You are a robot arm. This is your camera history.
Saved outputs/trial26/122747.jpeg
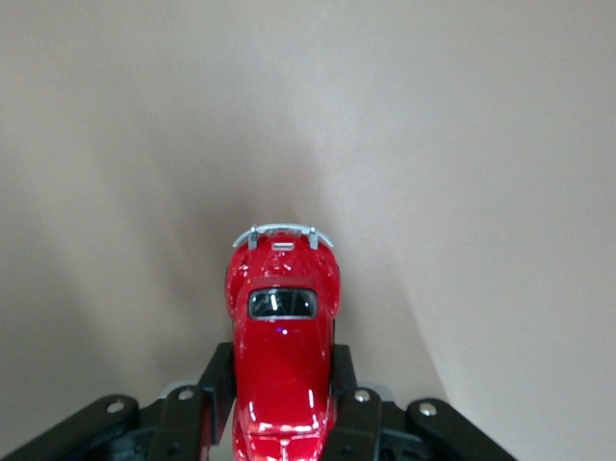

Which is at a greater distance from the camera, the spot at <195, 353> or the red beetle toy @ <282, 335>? The spot at <195, 353> is the more distant one.
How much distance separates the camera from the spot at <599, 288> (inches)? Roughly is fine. Approximately 10 inches.
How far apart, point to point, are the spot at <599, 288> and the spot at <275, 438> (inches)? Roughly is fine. My estimate is 9 inches.
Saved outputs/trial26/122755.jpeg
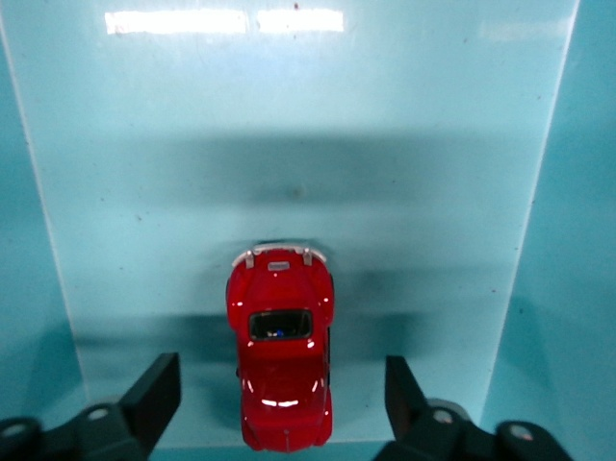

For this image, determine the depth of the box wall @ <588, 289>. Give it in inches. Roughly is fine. It's 6 inches away.
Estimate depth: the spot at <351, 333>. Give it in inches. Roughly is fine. 7 inches, roughly.
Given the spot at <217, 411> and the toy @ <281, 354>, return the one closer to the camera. The toy @ <281, 354> is closer to the camera.
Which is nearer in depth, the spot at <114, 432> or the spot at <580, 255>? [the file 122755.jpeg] The spot at <114, 432>.
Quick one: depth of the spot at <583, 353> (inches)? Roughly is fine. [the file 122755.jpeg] Approximately 6 inches.
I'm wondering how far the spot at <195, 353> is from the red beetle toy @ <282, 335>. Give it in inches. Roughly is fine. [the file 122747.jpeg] About 5 inches apart.
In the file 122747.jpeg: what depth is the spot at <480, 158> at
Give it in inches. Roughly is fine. Close to 9 inches.
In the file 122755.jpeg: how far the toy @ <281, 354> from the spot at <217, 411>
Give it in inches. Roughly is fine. Close to 3 inches.
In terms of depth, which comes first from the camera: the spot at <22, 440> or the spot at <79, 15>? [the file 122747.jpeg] It's the spot at <79, 15>.
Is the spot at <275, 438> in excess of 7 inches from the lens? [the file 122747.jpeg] No.
